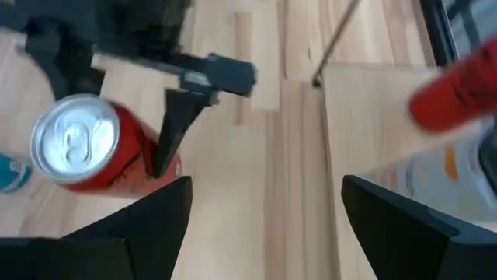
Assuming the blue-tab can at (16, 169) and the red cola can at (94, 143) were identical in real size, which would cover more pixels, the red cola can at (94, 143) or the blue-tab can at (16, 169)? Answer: The red cola can
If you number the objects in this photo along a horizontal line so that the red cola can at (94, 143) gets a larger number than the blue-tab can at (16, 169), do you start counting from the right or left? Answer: Left
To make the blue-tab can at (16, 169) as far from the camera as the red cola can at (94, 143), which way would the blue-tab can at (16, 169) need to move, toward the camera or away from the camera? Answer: Toward the camera
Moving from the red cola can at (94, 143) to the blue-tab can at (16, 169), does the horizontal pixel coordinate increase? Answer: No
